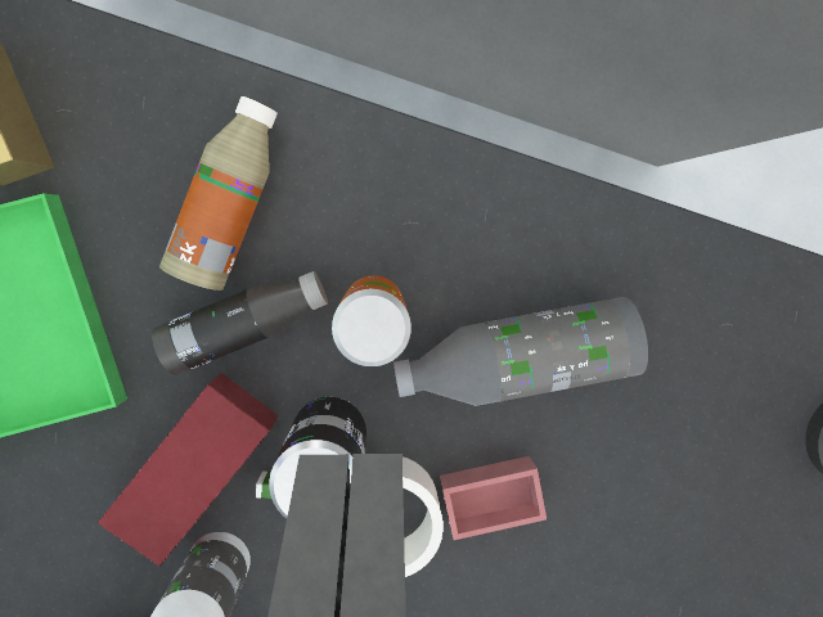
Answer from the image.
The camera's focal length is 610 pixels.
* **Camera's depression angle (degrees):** 82°
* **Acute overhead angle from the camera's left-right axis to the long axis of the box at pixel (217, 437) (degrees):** 51°
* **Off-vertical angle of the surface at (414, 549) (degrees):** 0°
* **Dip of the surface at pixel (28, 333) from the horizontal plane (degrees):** 0°
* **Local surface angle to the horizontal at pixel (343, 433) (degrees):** 90°
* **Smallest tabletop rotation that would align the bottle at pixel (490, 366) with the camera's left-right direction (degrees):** 10°
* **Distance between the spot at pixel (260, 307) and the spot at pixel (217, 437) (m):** 0.114 m
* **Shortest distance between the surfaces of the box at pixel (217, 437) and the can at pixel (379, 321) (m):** 0.105 m
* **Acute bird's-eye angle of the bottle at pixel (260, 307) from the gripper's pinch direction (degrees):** 22°
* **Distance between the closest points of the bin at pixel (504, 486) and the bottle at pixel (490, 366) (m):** 0.069 m
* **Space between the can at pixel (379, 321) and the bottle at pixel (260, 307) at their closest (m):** 0.012 m
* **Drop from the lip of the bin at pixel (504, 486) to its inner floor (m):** 0.025 m
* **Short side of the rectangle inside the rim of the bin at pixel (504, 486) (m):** 0.038 m
